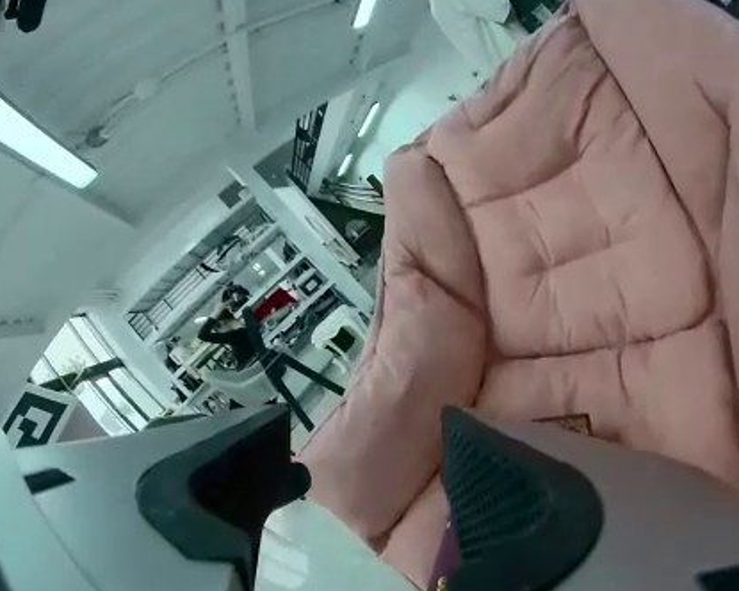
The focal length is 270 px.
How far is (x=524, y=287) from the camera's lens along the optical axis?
0.405m

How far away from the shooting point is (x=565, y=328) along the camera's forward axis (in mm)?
351

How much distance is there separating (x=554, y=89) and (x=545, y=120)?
0.047m

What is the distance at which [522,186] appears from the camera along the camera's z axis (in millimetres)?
397

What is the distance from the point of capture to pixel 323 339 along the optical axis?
2086 millimetres

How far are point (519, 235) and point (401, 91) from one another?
5113 mm

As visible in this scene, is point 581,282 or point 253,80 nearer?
point 581,282

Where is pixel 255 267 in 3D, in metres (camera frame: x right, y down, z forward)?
(-1.322, -0.312, 2.981)

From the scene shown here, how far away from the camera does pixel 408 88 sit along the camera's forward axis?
397.0cm

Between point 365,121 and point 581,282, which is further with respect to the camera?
point 365,121

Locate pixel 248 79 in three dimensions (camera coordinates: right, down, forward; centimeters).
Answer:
(-121.8, -215.6, 209.9)

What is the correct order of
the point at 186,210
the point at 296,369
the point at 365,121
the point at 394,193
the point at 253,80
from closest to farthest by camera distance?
the point at 394,193 < the point at 296,369 < the point at 253,80 < the point at 186,210 < the point at 365,121

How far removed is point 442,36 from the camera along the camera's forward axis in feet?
10.037

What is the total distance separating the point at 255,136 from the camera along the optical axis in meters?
2.980

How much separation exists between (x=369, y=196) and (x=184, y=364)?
14.104ft

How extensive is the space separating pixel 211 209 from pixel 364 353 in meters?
3.456

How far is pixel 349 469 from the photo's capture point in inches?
12.11

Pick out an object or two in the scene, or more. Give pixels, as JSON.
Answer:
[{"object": "book", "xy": [565, 424]}]
